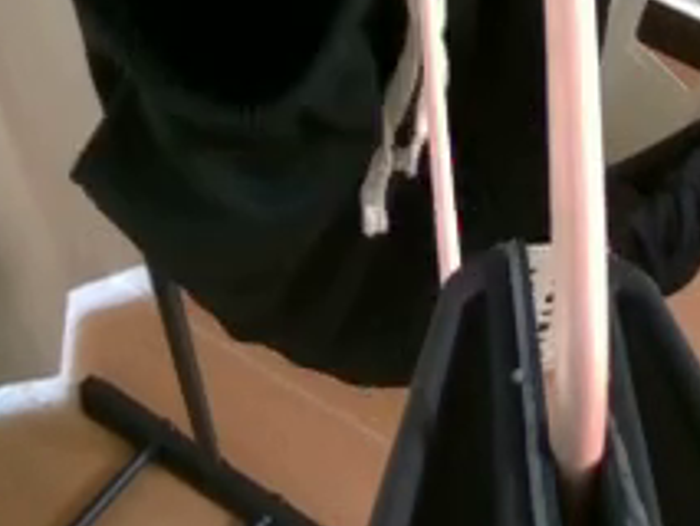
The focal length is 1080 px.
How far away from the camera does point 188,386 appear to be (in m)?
1.060

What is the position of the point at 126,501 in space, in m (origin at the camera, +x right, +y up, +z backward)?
(-0.249, -0.270, -1.229)

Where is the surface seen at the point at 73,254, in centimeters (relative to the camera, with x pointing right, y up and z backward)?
(-33.1, 0.9, -135.0)

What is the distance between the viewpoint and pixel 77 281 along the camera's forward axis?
4.543 ft

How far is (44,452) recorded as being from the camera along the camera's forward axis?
4.192ft

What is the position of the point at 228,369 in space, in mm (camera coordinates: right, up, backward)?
(-143, -130, -1318)

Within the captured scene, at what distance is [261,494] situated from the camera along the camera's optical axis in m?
1.189

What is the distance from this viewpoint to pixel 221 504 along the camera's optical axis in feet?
3.995

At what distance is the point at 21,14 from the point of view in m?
1.083

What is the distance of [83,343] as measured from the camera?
1.364 meters

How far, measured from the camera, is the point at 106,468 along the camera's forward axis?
1261mm

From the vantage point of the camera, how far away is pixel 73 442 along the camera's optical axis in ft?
4.215
